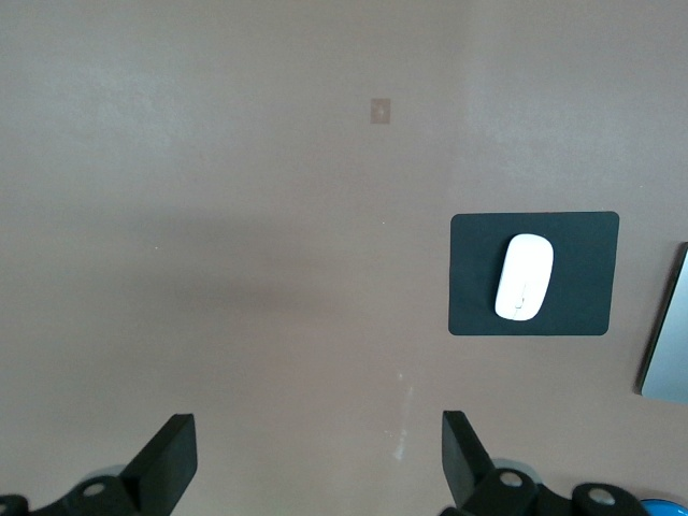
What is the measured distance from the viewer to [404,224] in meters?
0.533

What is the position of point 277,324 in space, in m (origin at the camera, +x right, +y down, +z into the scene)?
(-0.095, 0.084, 0.572)

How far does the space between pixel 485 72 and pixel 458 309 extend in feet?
0.961

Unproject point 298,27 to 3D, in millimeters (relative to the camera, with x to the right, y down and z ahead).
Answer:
(-59, -282, 495)

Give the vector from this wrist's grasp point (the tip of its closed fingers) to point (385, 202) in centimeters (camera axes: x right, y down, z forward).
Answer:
(5.9, -13.8, 36.5)

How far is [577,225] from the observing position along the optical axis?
1.698ft

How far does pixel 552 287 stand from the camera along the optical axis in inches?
21.06

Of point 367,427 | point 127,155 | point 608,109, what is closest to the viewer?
point 608,109

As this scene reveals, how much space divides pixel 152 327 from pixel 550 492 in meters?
0.584

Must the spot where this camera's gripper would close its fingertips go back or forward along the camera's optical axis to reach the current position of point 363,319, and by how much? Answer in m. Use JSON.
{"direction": "forward", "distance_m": 0.398}

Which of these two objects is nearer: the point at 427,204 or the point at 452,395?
the point at 427,204

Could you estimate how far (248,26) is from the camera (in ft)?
1.637

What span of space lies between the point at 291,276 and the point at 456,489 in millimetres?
445

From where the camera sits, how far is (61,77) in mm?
527

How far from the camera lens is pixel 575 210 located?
51.5 cm

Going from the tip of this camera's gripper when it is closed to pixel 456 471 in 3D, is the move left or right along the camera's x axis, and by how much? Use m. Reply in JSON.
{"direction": "right", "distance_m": 0.045}

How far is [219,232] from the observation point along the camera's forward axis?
1.814 ft

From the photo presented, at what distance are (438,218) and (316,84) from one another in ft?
0.734

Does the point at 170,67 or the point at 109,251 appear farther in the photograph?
the point at 109,251

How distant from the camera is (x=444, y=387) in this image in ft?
1.881

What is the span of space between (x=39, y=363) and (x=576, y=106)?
31.96 inches

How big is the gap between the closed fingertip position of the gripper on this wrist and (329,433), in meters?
0.474

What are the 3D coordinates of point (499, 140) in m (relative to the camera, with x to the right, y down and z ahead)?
(0.185, -0.149, 0.505)

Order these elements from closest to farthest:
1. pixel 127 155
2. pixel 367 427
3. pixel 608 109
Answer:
pixel 608 109 → pixel 127 155 → pixel 367 427

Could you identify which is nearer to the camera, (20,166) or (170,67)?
(170,67)

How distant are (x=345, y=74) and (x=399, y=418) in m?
0.462

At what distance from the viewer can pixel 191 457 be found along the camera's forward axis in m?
0.146
